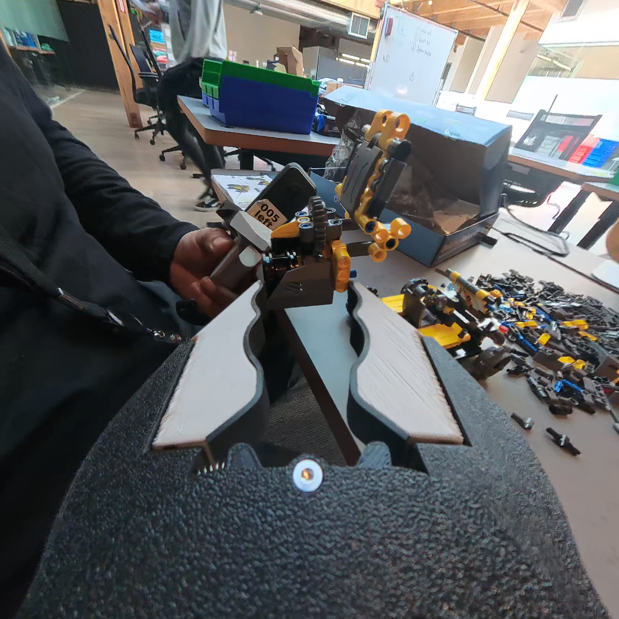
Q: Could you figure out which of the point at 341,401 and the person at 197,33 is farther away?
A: The person at 197,33 sits farther back.
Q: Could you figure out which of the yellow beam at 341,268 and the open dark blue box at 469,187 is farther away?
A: The open dark blue box sits farther back.
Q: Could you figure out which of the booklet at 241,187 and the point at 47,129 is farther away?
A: The booklet at 241,187 sits farther back.
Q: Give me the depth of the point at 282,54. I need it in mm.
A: Somewhere near 1362 millimetres.
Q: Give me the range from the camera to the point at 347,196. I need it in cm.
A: I'd estimate 14.9 centimetres.
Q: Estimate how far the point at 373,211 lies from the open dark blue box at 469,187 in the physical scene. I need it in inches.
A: Around 15.7 inches.
